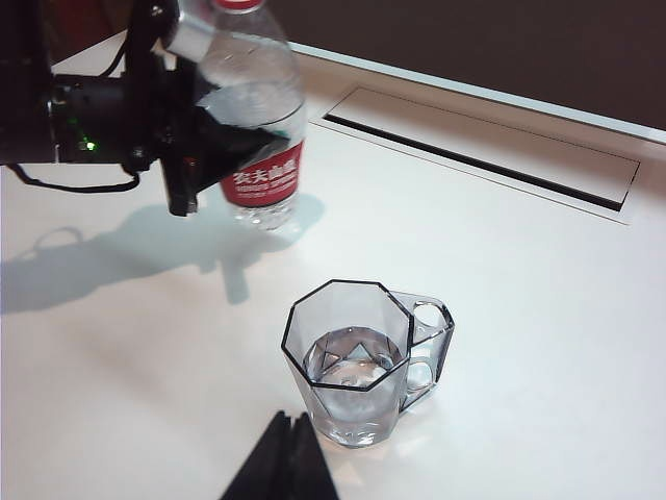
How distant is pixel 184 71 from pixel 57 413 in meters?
0.28

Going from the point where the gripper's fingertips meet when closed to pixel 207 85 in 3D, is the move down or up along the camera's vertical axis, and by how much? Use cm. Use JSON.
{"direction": "up", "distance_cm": 14.1}

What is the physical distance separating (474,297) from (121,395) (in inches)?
12.18

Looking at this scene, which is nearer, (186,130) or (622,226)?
(186,130)

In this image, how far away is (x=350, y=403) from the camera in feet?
0.92

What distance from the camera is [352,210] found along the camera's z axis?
517 millimetres

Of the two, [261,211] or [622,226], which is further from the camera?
[622,226]

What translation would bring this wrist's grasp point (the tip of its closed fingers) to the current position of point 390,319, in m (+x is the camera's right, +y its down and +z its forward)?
(0.044, 0.010, 0.222)

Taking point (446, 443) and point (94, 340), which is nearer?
point (446, 443)

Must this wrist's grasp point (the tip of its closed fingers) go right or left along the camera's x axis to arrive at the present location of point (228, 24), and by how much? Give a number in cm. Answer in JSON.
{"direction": "left", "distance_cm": 5.7}

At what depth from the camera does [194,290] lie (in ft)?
1.49

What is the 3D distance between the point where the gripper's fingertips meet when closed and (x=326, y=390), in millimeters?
178

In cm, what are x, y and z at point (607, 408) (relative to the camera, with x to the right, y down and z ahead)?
(19.7, 11.8, 34.9)

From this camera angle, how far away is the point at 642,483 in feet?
1.02

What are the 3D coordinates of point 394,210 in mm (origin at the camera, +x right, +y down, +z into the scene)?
(61, -41, 512)

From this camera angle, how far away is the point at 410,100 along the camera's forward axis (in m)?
0.66

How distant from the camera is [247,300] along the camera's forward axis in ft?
1.45

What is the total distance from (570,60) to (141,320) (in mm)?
540

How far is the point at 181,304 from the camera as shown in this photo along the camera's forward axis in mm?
444

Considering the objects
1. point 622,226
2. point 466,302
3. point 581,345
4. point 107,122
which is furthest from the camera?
point 622,226

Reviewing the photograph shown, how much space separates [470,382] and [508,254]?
144 mm

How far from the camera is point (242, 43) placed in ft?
0.97

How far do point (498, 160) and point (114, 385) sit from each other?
0.46m

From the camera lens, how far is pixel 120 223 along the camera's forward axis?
530mm

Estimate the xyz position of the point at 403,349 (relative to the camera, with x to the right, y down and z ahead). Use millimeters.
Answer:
(40, 62, 292)

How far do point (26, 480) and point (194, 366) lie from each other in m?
0.14

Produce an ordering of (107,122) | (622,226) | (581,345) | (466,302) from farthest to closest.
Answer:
(622,226)
(466,302)
(581,345)
(107,122)
